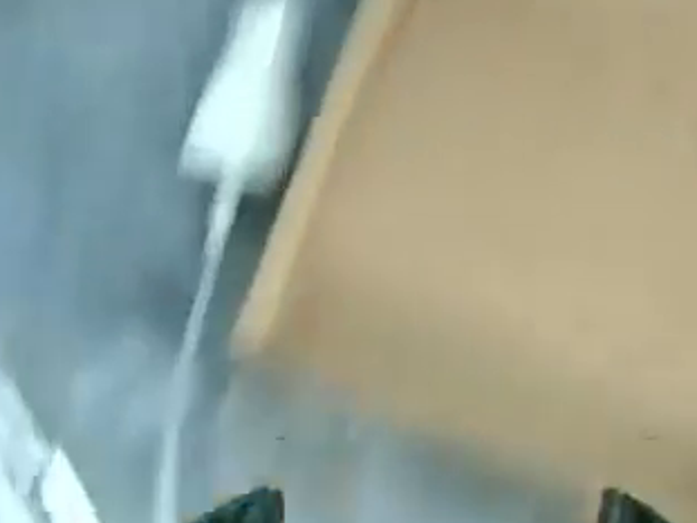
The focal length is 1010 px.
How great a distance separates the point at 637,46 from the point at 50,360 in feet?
0.506

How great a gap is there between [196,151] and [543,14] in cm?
8.4

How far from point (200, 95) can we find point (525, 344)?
3.73 inches

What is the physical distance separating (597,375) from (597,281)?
2.2 cm

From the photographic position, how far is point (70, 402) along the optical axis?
0.241 m

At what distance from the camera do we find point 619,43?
0.232 metres

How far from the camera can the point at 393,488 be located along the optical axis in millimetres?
243

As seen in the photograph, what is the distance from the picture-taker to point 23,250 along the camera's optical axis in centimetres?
23.9

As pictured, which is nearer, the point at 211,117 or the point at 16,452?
the point at 211,117

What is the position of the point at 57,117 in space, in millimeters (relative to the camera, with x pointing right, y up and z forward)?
(-66, 33, 237)

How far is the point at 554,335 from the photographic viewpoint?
236 mm

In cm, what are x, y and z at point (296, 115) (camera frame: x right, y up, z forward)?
(-1.2, 3.3, 23.1)

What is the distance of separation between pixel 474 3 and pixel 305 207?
0.070 metres

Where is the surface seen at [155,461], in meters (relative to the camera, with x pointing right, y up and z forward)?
(-0.046, -0.048, 0.242)

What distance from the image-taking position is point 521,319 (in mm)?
235

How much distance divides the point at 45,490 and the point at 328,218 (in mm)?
94

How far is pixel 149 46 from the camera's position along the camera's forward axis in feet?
0.772

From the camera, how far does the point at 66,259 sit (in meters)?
0.239

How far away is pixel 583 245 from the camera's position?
0.768ft
